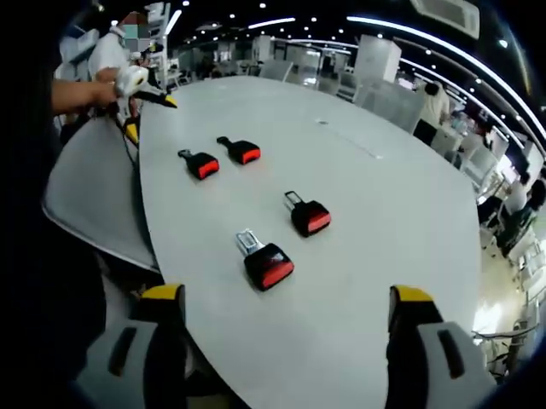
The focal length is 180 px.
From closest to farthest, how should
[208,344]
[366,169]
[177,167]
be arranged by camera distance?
[208,344], [177,167], [366,169]

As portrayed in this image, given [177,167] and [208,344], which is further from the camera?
[177,167]

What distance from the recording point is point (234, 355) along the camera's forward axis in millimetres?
147

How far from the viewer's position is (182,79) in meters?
3.719

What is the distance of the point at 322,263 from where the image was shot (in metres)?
0.238

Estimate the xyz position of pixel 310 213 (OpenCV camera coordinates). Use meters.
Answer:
(0.045, 0.007, 0.253)

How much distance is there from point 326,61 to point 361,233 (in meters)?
5.459

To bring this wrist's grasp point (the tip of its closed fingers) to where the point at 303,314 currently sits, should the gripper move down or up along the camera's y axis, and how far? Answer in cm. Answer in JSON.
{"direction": "down", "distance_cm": 6.6}

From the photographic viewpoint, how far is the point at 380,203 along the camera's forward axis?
0.335 meters

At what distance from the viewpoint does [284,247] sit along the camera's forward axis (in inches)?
9.89

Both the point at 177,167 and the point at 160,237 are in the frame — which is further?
the point at 177,167

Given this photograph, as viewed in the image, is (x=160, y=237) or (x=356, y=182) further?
(x=356, y=182)

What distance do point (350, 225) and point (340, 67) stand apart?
5376 millimetres

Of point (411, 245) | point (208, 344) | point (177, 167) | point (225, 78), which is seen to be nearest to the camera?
point (208, 344)

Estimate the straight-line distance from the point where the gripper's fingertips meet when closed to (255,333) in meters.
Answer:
0.097

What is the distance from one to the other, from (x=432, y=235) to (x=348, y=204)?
22.4 centimetres

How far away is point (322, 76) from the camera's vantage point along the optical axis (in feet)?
12.780

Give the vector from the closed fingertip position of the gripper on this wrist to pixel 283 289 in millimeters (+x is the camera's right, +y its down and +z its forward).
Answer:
(2, 39, 85)

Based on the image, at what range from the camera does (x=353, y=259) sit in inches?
9.66

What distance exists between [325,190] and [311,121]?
0.385 metres

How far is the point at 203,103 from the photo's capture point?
0.710 meters

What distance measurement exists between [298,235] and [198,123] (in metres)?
0.518

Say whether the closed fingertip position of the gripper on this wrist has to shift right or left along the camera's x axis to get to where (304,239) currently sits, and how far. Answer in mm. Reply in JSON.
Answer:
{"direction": "right", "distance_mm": 34}

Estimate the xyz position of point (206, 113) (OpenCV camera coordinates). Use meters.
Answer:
(-0.284, -0.374, 0.599)

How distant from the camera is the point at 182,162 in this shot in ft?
1.214

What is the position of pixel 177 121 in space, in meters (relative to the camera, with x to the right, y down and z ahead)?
(-0.387, -0.334, 0.552)
